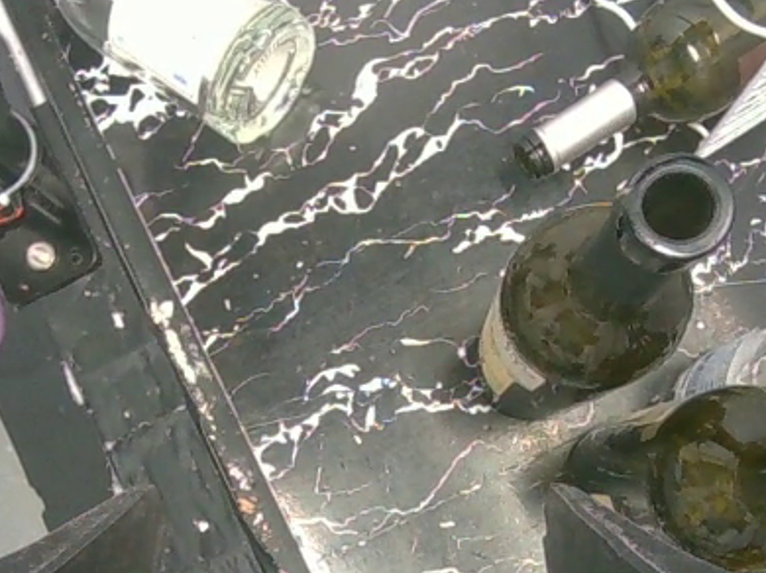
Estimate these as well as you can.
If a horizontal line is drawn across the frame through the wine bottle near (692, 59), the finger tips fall below it.
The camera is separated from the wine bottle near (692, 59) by 43.3 centimetres.
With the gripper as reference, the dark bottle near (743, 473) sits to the right.
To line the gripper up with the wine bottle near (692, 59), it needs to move 19.0 centimetres right.
